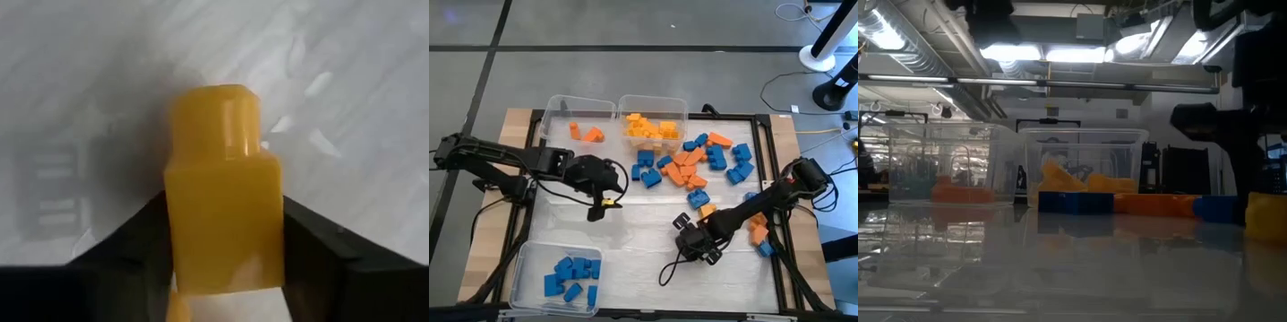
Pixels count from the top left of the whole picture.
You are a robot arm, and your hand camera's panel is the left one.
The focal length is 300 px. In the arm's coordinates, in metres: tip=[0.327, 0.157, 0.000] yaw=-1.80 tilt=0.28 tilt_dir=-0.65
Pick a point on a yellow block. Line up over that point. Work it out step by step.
Yellow block: pixel (224, 212)
Going straight down, the gripper lands at: (217, 206)
Gap right in the image ~ -0.004 m
Gap up in the image ~ 0.006 m, after correcting for the viewing angle (in raw pixels, the point is below the landing spot)
Image right, in the arm's axes = (cos(yaw), sin(yaw)) = (cos(-1.80), sin(-1.80)) = (-0.227, -0.974)
Image up, in the arm's axes = (-sin(yaw), cos(yaw)) = (0.974, -0.227)
Move = gap right * image right + gap up * image up = -0.004 * (-0.227, -0.974) + 0.006 * (0.974, -0.227) = (0.007, 0.003) m
Goal = tip + move = (0.327, 0.157) + (0.007, 0.003) = (0.334, 0.160) m
Distance to move = sqrt(0.007**2 + 0.003**2) = 0.008 m
Lined up already (within 0.02 m)? 0.008 < 0.02, so yes
